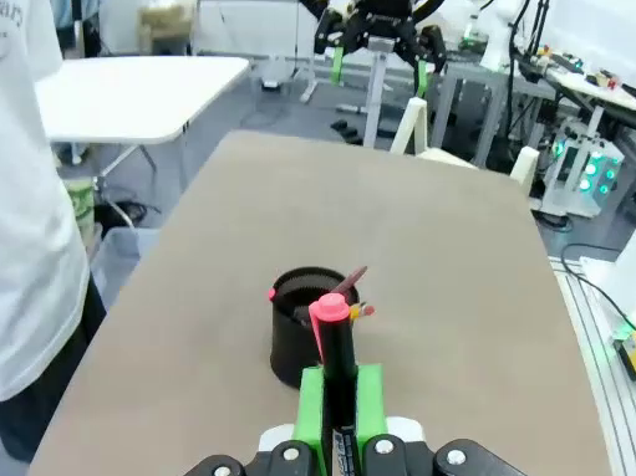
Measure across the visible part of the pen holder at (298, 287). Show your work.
True size ≈ 11.9 cm
Opposite edges: (278, 376), (312, 267)
Apparent size = √((312 - 278)² + (376 - 267)²) = 114 px
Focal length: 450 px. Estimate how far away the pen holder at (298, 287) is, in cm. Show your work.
Distance from the camera = focal length · true size / apparent size = 450 · 11.9 / 114 = 47.0 cm
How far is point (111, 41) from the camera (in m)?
3.71
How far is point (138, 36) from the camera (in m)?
3.24
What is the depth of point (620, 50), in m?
1.92
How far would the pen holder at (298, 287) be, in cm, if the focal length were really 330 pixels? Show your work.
Distance from the camera = focal length · true size / apparent size = 330 · 11.9 / 114 = 34.4 cm
